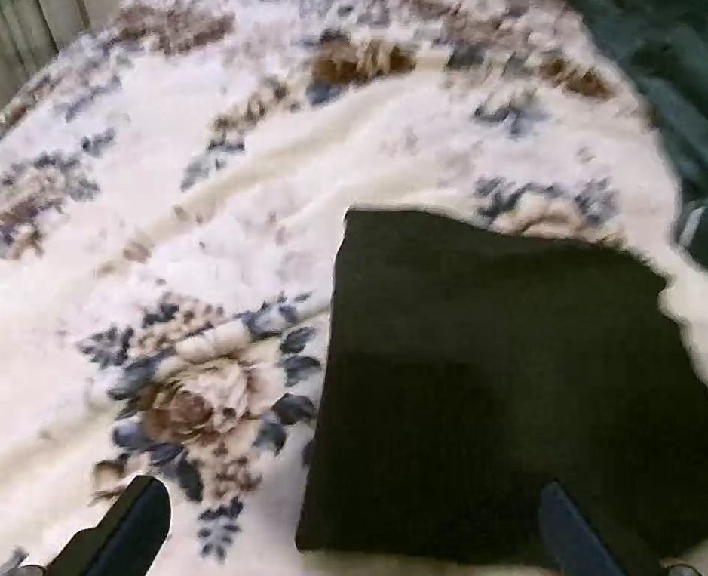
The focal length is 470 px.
Q1. How far does the floral blanket located at (213,254) sit from the spot at (191,208)?
A1. 6.0 centimeters

Q2. distance camera the spot at (373,56)
A2. 54.0 centimeters

Q3. Now find how far the spot at (533,491) is from the spot at (309,532).
A3. 14.7 centimeters

